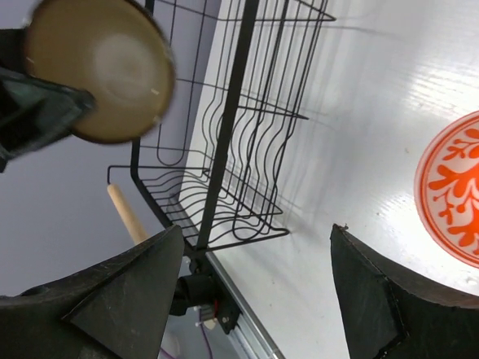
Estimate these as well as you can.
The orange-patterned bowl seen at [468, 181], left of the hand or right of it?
right

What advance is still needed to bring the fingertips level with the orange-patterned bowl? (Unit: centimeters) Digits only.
9.8

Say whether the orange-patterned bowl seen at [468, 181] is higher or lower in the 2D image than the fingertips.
higher

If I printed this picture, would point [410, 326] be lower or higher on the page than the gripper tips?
lower

